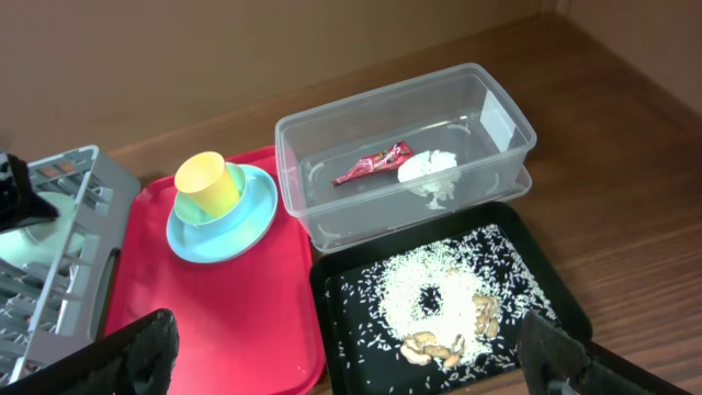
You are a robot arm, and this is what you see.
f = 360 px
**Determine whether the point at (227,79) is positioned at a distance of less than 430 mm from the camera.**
no

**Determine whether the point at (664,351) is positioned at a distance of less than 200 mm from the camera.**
no

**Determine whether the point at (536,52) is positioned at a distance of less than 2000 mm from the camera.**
yes

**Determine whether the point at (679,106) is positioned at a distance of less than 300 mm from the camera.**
no

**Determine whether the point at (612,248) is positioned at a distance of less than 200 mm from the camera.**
no

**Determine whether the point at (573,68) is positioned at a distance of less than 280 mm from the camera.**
no

